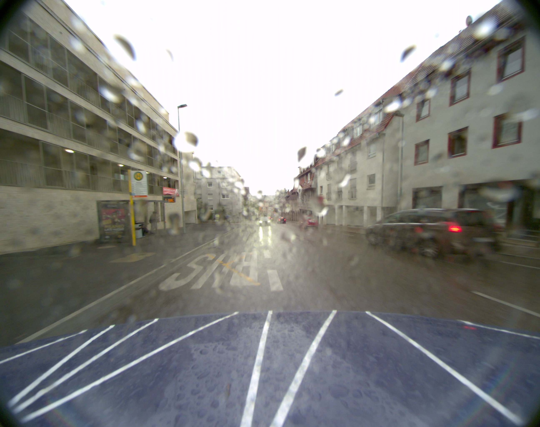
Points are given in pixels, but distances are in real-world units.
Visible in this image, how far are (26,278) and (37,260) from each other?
3.22 metres

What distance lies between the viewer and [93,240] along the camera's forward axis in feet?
40.4

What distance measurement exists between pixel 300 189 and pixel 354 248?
31.9m

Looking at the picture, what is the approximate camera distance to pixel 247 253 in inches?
325

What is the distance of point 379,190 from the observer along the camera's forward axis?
15779 mm

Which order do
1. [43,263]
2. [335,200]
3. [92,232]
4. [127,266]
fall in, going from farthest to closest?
1. [335,200]
2. [92,232]
3. [43,263]
4. [127,266]

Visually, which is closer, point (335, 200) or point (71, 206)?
point (71, 206)

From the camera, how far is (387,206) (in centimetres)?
1519

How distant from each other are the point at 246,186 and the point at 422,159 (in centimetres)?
6931

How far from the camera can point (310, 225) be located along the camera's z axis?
19.8 m

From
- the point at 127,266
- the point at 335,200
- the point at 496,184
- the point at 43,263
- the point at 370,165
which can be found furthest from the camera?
the point at 335,200

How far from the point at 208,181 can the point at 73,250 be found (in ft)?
122

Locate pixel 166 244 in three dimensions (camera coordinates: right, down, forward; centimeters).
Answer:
(-603, 163, 1089)

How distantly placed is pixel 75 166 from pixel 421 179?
21.0 metres

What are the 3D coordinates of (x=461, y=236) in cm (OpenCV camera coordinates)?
(518, 58, 514)

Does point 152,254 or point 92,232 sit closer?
point 152,254

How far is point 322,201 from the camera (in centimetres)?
2895

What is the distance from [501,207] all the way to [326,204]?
18902mm

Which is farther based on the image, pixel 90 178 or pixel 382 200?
pixel 382 200

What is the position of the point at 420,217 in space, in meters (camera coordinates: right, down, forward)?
(5.19, 0.07, 6.60)

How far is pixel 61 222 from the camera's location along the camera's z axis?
407 inches

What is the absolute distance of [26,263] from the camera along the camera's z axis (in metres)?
6.77

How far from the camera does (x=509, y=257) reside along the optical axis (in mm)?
4605
